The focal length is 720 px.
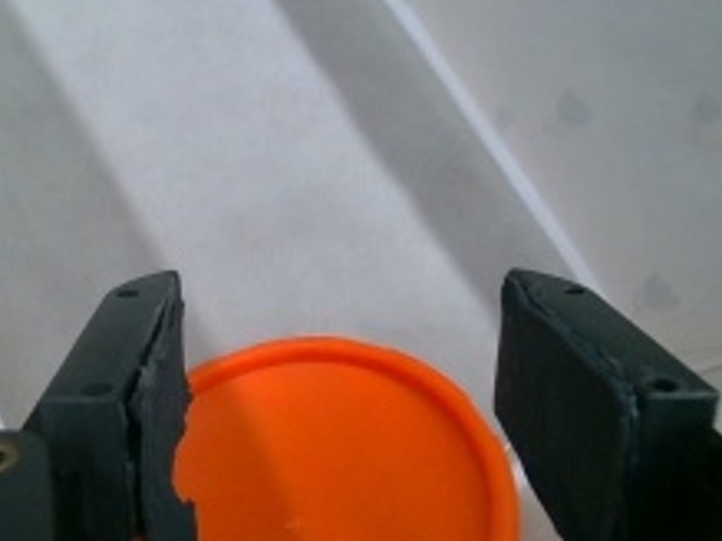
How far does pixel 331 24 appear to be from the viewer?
373 mm

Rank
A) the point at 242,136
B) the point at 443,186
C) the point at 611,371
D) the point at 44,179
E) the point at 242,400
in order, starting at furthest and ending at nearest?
the point at 443,186 → the point at 242,136 → the point at 44,179 → the point at 242,400 → the point at 611,371

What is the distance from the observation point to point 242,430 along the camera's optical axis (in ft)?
0.866

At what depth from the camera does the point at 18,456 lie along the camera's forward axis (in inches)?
2.47

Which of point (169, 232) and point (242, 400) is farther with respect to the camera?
point (169, 232)

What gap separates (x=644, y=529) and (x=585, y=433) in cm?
1.1

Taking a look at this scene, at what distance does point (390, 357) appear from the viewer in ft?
0.964

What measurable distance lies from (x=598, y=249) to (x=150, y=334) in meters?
0.307

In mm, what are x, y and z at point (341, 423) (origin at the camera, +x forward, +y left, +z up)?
(279, 8, -59)

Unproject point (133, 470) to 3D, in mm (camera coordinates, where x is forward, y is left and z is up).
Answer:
(71, 23, -20)

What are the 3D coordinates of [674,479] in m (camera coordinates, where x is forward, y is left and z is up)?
(0.077, -0.032, -0.021)

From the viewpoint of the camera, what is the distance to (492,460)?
288 millimetres

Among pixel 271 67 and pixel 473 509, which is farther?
pixel 271 67

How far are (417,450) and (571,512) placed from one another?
0.665 ft

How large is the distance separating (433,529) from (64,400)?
23.0 centimetres

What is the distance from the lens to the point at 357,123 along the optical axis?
0.358 m

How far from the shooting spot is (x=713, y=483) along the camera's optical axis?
0.241 ft

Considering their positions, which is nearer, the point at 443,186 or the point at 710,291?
the point at 710,291

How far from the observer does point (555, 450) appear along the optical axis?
0.296 ft

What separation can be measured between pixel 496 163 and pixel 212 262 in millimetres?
156

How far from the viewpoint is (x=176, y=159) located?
0.322 meters

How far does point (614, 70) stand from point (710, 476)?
27.0cm

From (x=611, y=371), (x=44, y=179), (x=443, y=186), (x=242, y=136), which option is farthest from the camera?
(x=443, y=186)
